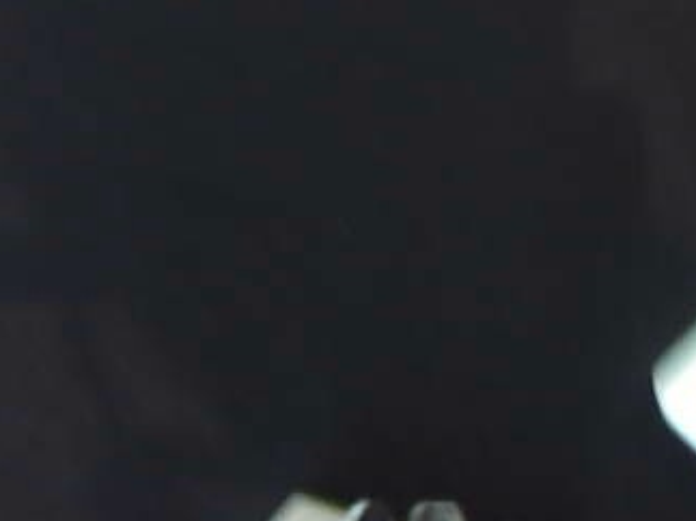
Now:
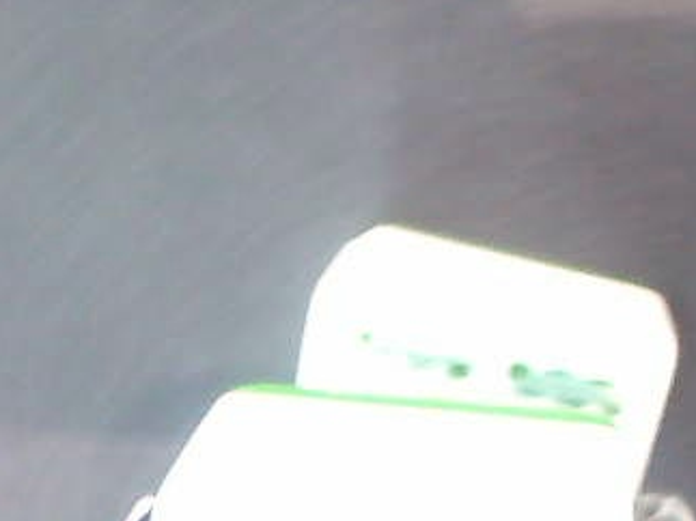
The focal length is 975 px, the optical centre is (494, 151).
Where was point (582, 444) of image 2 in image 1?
out of view
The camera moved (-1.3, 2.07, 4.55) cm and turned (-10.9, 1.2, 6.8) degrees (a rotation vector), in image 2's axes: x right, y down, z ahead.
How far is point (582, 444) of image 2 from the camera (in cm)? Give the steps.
Same point in image 1: out of view, so can't triangulate
Depth by eye ≈ 9.3 cm
